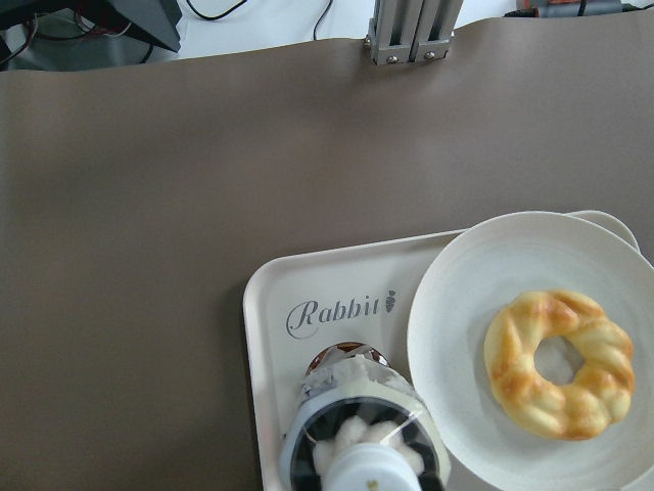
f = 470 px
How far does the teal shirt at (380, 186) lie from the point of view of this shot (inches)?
No teal shirt in view, so I can't say.
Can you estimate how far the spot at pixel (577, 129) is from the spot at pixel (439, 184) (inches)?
Around 5.1 in, point to point.
